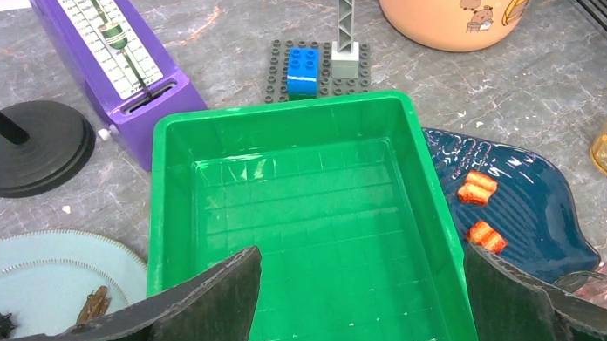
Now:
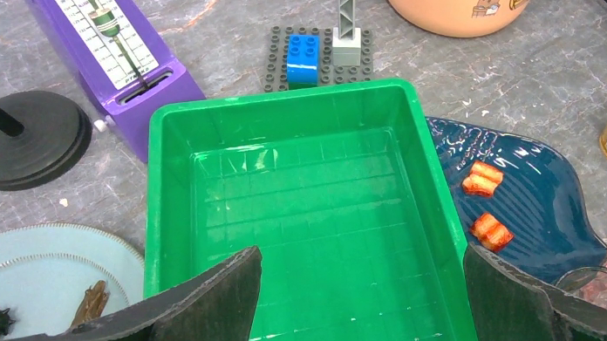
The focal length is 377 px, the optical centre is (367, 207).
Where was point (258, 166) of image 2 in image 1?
[257, 174]
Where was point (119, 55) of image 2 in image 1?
[126, 66]
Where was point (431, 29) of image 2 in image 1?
[426, 43]
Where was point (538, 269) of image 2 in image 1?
[532, 274]
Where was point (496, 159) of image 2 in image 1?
[490, 168]
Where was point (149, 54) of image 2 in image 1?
[154, 66]
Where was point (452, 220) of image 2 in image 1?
[447, 227]
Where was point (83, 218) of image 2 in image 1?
[85, 225]
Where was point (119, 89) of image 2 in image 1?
[124, 99]
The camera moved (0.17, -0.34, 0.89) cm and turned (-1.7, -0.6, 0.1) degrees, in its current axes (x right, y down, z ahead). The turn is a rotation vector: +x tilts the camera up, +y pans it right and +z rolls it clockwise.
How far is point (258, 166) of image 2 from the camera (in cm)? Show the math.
In image 1: (257, 174)
Lens distortion: small
Corrected for the turn = (257, 174) rotated by (1.7, 0.6, -0.1) degrees = (261, 163)
Disparity in x = 261 − 258 = 3 px, too small to triangulate
Estimated depth ≈ 38.7 cm
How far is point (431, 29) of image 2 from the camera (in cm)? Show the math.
In image 1: (426, 43)
Lens distortion: small
Corrected for the turn = (426, 43) rotated by (1.7, 0.6, -0.1) degrees = (431, 29)
Disparity in x = 431 − 431 = 0 px, too small to triangulate
Estimated depth ≈ 48.3 cm
